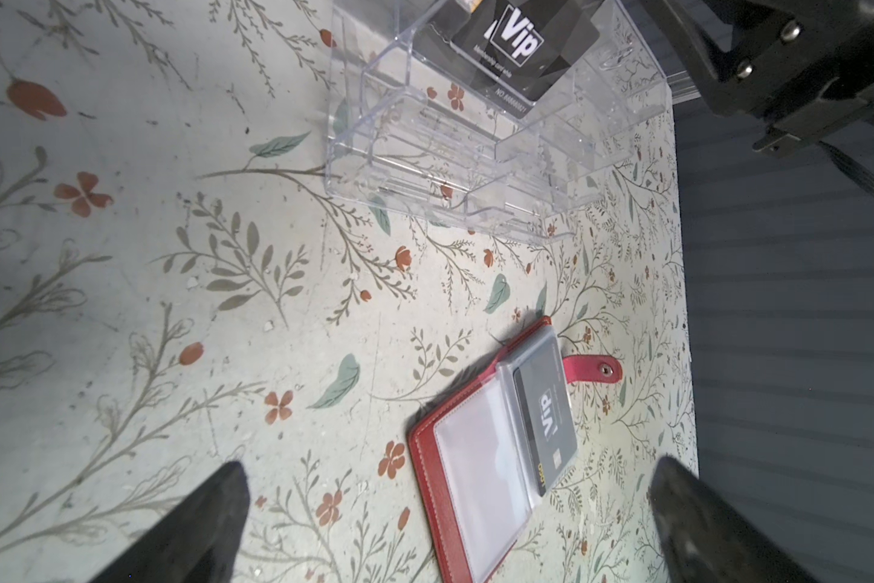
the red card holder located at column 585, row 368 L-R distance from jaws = 0.110 metres right.
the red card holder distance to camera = 0.322 metres.
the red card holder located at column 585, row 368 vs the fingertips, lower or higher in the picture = Higher.
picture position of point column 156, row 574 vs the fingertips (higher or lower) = Lower.
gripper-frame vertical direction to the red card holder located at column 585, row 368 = Down.
